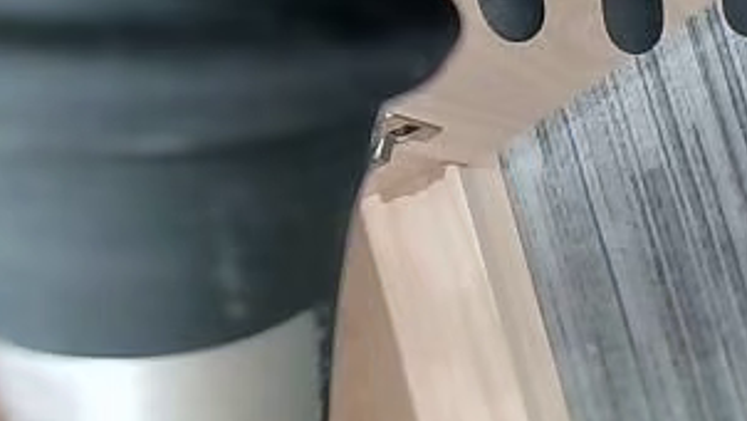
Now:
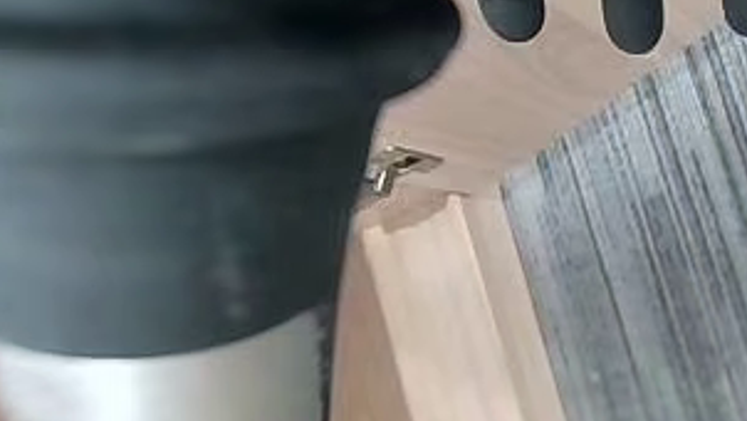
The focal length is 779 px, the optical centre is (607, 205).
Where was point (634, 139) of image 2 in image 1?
[634, 111]
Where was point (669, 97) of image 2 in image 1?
[670, 69]
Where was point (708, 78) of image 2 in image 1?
[710, 49]
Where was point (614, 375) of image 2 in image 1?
[611, 347]
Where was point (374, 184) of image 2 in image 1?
[372, 153]
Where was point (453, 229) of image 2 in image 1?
[452, 199]
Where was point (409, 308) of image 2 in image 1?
[407, 278]
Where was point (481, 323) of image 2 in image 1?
[479, 294]
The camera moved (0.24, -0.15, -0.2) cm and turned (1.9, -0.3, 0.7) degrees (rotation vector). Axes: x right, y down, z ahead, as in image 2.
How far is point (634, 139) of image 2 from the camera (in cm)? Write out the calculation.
In image 1: (634, 111)
Lens distortion: small
Without the rotation = (634, 111) rotated by (-1.9, 0.3, -0.7) degrees = (637, 137)
Shift in x = 637 - 634 = 3 px, too small to triangulate
Estimated depth ≈ 63.5 cm
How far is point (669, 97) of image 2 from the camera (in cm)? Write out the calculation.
In image 1: (670, 69)
Lens distortion: small
Without the rotation = (670, 69) rotated by (-1.9, 0.3, -0.7) degrees = (672, 95)
Shift in x = 672 - 669 = 3 px, too small to triangulate
Estimated depth ≈ 62.6 cm
